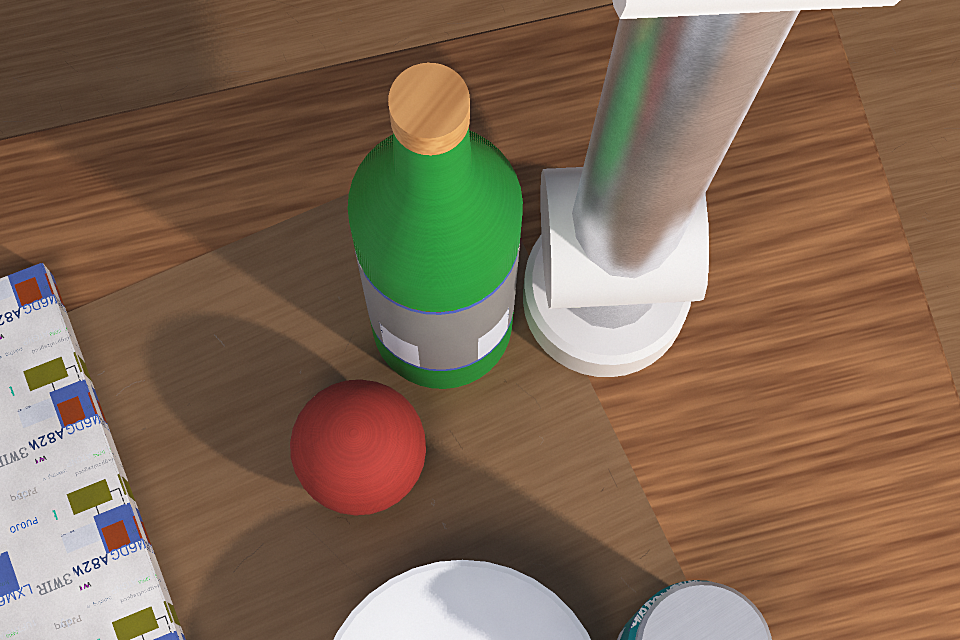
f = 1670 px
please estimate depth for the ball near (358, 447)
(Unit: centimeters) Round it. Answer in a sentence.
=> In camera coordinates, the ball near (358, 447) has a depth of 82 cm.
Is the distance from the camera to the point at (431, 544) greater than the distance to the bottle near (436, 235)? Return a boolean.
=> True
How far does the ball near (358, 447) sit from the bottle near (436, 235)? (Unit: centimeters) Round it. Answer in a sentence.
=> In the real scene, the bottle near (436, 235) and the ball near (358, 447) are separated by 17 cm, point to point.
Depth of the point at (729, 74) from the viewer? (Unit: centimeters) Round it. Answer in a sentence.
=> Looking through the camera, the point at (729, 74) is about 51 cm away.
How far does the camera sit from the point at (298, 14)? (Unit: centimeters) Round it. Answer in a sentence.
=> From the lens, the point at (298, 14) is about 171 cm away.
I need to know: is the point at (155, 240) nearer the camera than the point at (704, 245) is? Return a boolean.
=> False
In this image, is the point at (514, 366) over 200 cm away from the camera? Return a boolean.
=> False
